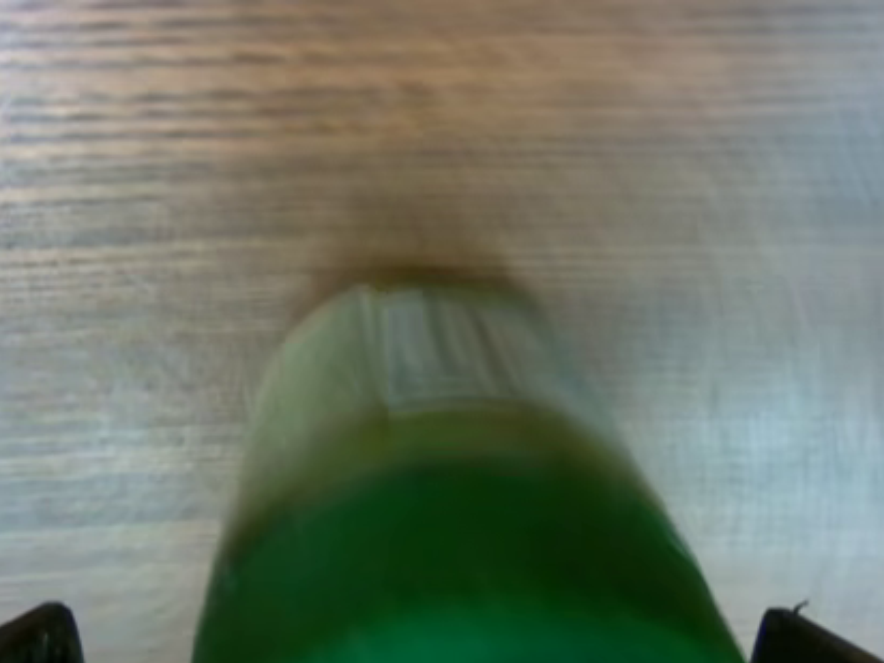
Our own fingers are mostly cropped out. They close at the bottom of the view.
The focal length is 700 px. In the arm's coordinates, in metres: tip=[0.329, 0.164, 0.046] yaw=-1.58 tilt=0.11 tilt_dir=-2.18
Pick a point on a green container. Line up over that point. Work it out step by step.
Green container: pixel (462, 623)
Spot straight below the gripper: (392, 416)
Offset right in the picture ≈ 0.003 m
Offset up in the picture ≈ 0.027 m (as if seen from straight overhead; perspective puts the point's pixel below the landing spot)
Picture right, in the arm's axes = (cos(yaw), sin(yaw)) = (cos(-1.58), sin(-1.58)) = (-0.009, -1.000)
Picture up, in the arm's axes = (-sin(yaw), cos(yaw)) = (1.000, -0.009)
Move = offset right * picture right + offset up * picture up = 0.003 * (-0.009, -1.000) + 0.027 * (1.000, -0.009) = (0.027, -0.003) m
Target = tip + move = (0.329, 0.164) + (0.027, -0.003) = (0.356, 0.161) m
Distance to move = sqrt(0.027^2 + (-0.003)^2) = 0.027 m
Lined up before moving (within 0.02 m)? 0.027 >= 0.02, so no
